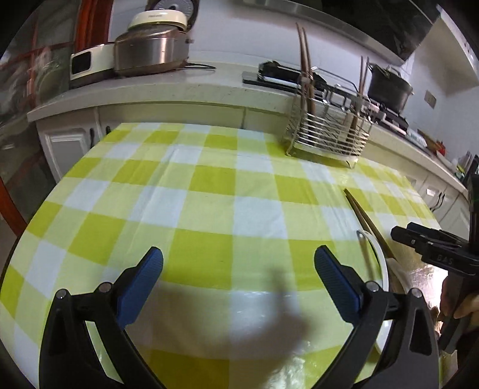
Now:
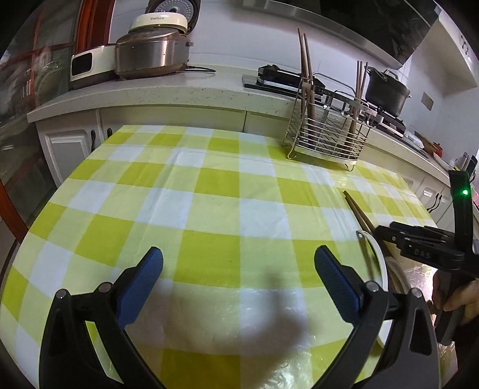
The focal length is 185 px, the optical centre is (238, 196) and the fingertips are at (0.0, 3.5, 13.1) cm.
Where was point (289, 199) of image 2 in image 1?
[287, 196]
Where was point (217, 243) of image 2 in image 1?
[209, 242]
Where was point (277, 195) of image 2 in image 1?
[273, 193]
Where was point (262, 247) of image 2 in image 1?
[256, 246]
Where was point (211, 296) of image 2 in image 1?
[202, 297]
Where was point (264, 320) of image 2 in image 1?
[257, 324]
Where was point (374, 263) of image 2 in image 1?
[375, 263]
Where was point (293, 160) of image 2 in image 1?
[292, 157]
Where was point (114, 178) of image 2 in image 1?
[109, 176]
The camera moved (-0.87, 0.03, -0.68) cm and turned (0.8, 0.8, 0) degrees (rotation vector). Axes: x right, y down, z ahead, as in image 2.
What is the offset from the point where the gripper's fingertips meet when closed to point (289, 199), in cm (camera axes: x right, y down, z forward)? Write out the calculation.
Same point in image 1: (287, 196)
Lens distortion: small
Without the rotation = (287, 196) rotated by (-0.8, -0.8, 0) degrees = (284, 199)
Disparity in x = 284 - 289 = -5 px, too small to triangulate
Depth by eye ~ 24.2 cm
Right of the camera ~ 6.8 cm
Down from the camera ~ 0.3 cm
From the fingertips = (right, down, depth) - fingertips = (6.8, 0.3, 24.2) - (0.0, 3.5, 13.1) = (6.8, -3.2, 11.1) cm
Is that point where the fingertips would close? no
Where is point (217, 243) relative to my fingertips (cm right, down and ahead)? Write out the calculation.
Same point in image 1: (209, 242)
Lens distortion: small
Without the rotation = (209, 242) rotated by (-0.8, -0.8, 0) degrees = (206, 245)
Disparity in x = 206 - 217 = -11 px
Pixels from centre = 206 - 238 = -32 px
Depth = (focal length * move right - pixels from centre * move ahead) / disparity = (185 * (-0.87) - (-32) * (-0.68)) / (-11) = (-160.95 - 21.76) / (-11) = -182.71 / (-11) = 16.6 cm
Right of the camera = (x - centre x) * depth / focal length = (217 - 238) * 16.6 / 185 = -1.9 cm
Down from the camera = (y - centre y) * depth / focal length = (243 - 196) * 16.6 / 185 = 4.2 cm
From the fingertips = (right, down, depth) - fingertips = (-1.9, 4.2, 16.6) - (0.0, 3.5, 13.1) = (-1.9, 0.7, 3.5) cm
Is that point where the fingertips would close? no
